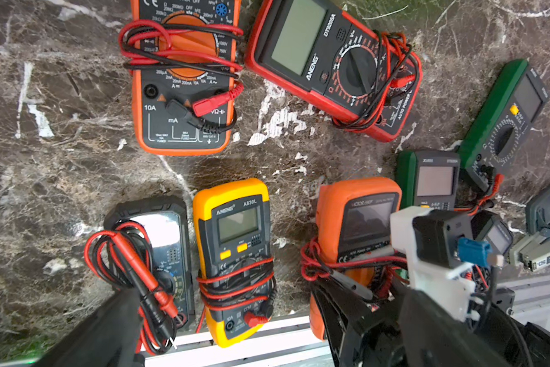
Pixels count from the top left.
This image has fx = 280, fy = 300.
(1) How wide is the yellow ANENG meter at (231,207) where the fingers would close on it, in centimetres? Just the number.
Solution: 6.7
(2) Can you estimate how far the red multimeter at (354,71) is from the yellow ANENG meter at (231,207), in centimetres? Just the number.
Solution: 16.9
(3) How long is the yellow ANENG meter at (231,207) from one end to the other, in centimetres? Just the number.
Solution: 14.1
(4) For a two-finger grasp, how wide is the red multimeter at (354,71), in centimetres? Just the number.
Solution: 8.5
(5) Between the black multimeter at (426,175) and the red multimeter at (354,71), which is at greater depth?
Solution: black multimeter
